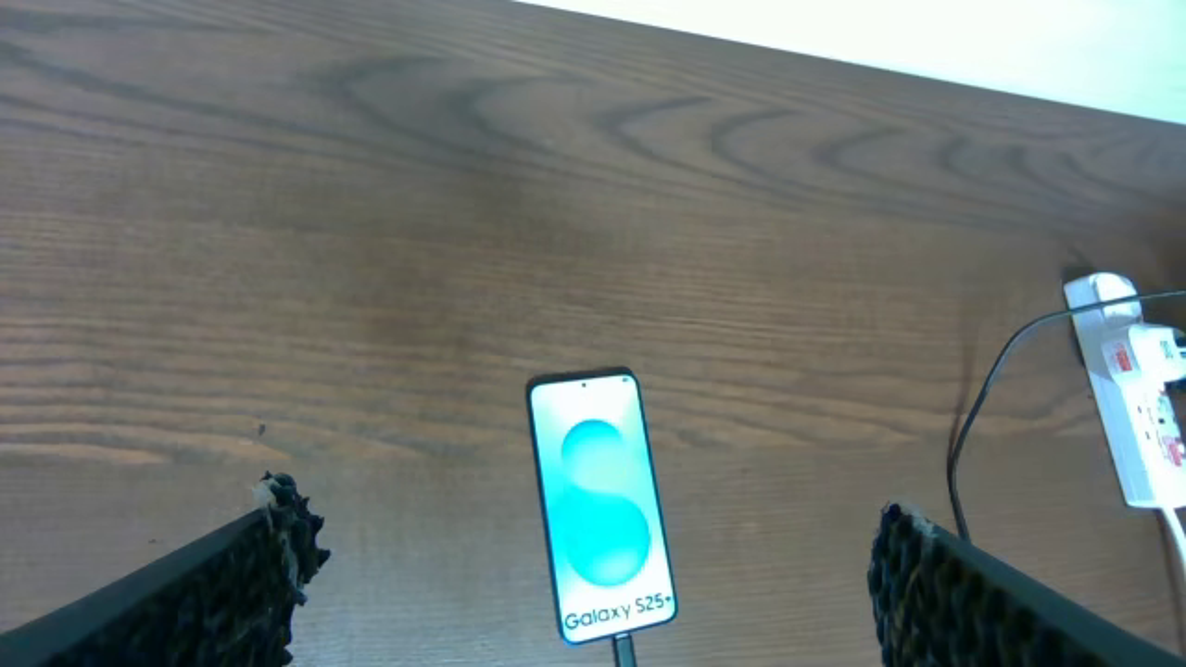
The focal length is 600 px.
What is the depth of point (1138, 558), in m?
0.493
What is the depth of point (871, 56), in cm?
55.9
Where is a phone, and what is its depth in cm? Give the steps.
Location: (595, 465)
Opposite edges: (582, 373), (620, 632)
Apparent size = sqrt((620 - 582)**2 + (632 - 373)**2) = 262 px
True size ~ 15.9 cm
Depth = focal length * true size / apparent size = 600 * 15.9 / 262 = 36.4 cm
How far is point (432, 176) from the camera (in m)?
0.411
